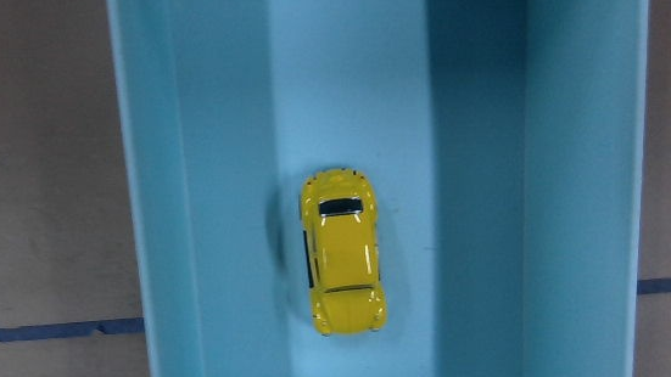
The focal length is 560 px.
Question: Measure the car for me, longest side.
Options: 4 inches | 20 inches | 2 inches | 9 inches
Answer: 4 inches

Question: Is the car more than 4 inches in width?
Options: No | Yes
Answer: No

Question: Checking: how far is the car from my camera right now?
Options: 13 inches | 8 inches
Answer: 13 inches

